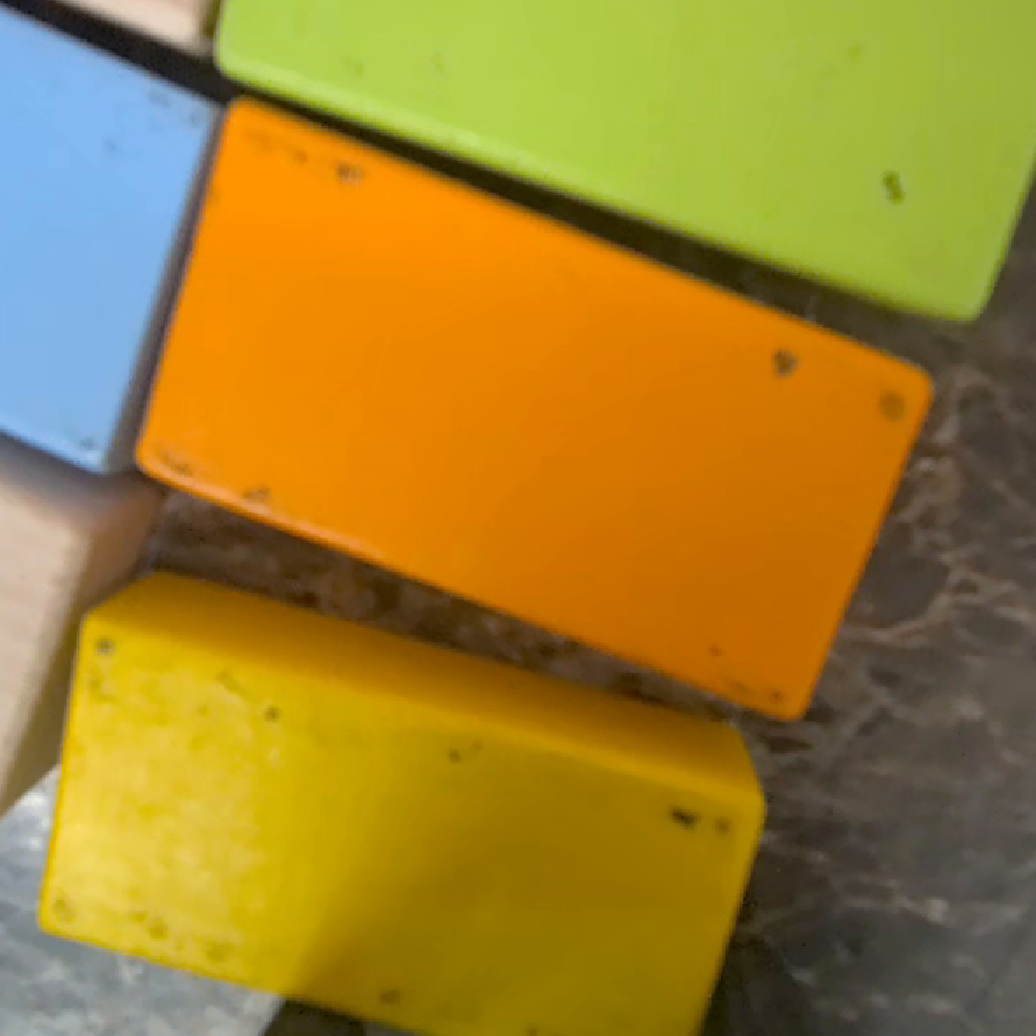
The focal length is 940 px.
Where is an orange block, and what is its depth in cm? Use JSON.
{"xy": [536, 418], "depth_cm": 7.4}
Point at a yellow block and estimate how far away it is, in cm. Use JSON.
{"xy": [404, 839], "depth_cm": 8.0}
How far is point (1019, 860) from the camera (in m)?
0.094
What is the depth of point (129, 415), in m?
0.075
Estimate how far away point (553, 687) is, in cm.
8.6
